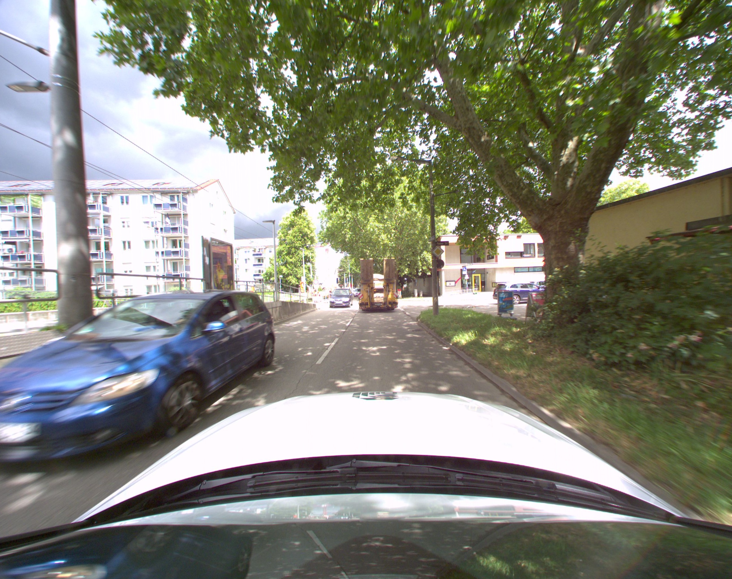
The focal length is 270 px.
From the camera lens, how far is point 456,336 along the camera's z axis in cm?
702

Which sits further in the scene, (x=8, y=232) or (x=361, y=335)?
(x=8, y=232)

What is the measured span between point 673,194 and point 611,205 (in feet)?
5.77

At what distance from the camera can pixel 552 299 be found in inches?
202

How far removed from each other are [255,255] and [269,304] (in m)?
74.8

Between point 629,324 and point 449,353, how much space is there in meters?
3.20

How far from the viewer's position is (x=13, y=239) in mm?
31414

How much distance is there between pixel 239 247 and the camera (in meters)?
76.2

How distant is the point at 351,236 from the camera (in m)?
37.4

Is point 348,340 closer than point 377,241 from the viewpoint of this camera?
Yes

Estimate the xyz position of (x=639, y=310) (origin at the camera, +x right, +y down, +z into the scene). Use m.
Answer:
(4.01, 0.33, 4.09)

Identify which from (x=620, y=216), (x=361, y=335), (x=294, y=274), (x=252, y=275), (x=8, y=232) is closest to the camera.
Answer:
(x=361, y=335)

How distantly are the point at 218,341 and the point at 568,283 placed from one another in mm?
6513

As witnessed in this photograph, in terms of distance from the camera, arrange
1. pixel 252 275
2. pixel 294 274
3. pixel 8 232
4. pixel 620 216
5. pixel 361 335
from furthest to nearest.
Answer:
pixel 252 275
pixel 294 274
pixel 8 232
pixel 620 216
pixel 361 335

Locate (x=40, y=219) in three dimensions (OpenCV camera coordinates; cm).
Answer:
(-3999, -815, 3310)

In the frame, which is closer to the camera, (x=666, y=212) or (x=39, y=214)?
(x=666, y=212)

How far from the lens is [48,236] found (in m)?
33.2

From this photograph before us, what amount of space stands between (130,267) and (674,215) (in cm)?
4654

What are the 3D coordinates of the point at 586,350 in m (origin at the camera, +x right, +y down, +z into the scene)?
(3.51, 1.01, 4.46)

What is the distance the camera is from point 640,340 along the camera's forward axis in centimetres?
364

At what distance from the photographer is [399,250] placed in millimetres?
37989

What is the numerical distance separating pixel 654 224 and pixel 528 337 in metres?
7.37

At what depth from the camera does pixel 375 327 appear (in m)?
10.9
